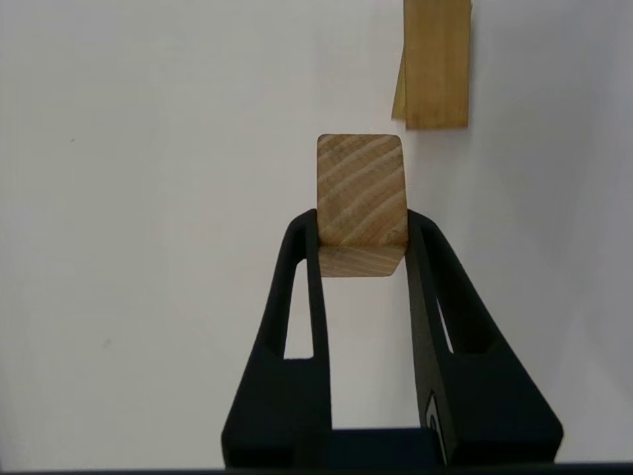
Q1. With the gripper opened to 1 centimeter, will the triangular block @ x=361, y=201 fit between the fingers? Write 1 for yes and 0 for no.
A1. 0

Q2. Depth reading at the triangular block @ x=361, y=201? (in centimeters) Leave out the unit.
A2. 11.6

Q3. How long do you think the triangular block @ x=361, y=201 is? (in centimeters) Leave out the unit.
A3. 4.4

